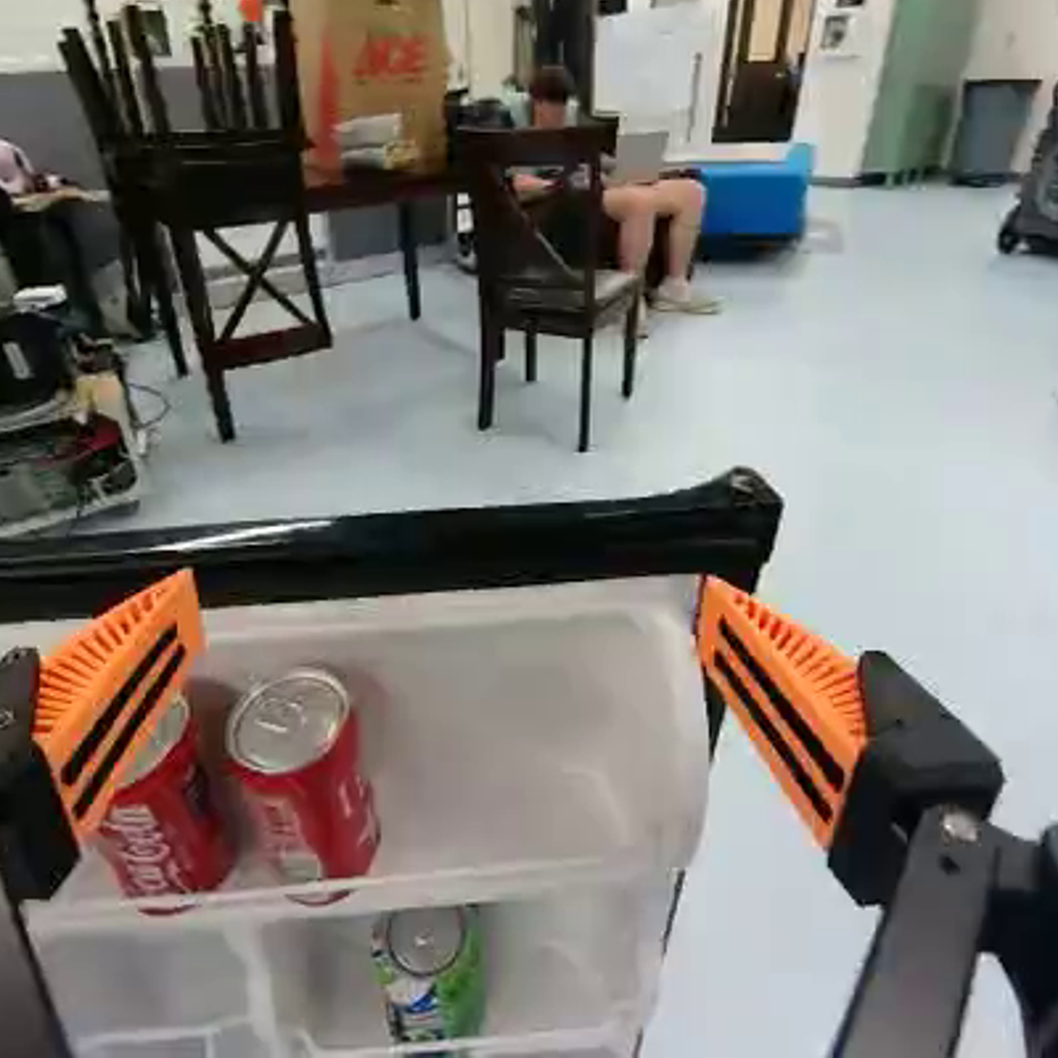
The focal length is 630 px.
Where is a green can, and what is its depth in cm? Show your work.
Location: (432, 987)
Edges: (381, 980), (479, 972)
Size in pixels = √((479 - 381)² + (980 - 972)²) = 98 px
True size ≈ 5.6 cm
Distance = focal length × true size / size in pixels = 630 × 5.6 / 98 = 36.0 cm
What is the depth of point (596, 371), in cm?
246.7
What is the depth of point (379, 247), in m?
3.894
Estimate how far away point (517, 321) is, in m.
1.930
